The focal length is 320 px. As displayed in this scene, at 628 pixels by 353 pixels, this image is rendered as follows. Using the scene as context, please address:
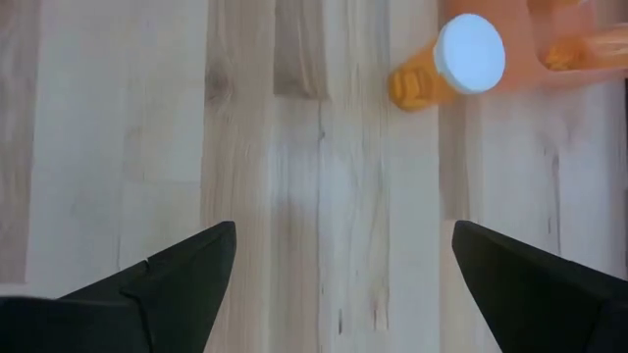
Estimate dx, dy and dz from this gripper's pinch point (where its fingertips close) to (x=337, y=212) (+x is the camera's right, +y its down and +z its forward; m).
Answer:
(0.005, 0.006, 0.114)

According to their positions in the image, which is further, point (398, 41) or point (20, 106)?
point (398, 41)

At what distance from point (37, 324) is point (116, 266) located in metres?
0.166

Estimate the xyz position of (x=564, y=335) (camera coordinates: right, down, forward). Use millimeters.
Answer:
(50, 32, 63)

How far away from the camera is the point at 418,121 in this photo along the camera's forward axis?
0.246 m

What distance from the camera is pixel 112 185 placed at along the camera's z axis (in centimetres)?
18.3

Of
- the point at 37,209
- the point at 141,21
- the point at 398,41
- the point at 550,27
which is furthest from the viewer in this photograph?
the point at 550,27

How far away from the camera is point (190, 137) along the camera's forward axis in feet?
0.645

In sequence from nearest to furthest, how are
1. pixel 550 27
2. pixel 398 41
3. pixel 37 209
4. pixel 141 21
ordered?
1. pixel 37 209
2. pixel 141 21
3. pixel 398 41
4. pixel 550 27

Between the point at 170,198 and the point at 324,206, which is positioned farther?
the point at 324,206

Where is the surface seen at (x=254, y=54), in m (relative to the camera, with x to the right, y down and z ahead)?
(-0.041, -0.083, 0.211)

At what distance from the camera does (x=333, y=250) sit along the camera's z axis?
8.68 inches

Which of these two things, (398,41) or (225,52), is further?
(398,41)

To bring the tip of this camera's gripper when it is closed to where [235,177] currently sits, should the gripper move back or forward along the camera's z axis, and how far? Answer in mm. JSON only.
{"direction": "forward", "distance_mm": 94}

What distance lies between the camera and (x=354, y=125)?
9.06 inches

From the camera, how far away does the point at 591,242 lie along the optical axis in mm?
298

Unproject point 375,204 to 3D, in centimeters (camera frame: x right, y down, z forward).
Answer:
(4.4, 1.9, 23.2)

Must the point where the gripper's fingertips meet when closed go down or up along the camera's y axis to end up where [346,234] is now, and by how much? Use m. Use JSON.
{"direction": "down", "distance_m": 0.022}

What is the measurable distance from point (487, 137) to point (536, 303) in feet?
0.744

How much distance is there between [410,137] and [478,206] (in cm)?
8.4

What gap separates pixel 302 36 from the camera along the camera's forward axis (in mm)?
222

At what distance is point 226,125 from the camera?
8.01 inches

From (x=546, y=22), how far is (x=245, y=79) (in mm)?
286

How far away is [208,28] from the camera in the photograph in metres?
0.203

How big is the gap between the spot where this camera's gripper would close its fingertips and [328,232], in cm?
11.3

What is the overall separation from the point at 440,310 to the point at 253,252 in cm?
15.3

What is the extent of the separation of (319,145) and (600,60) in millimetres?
230
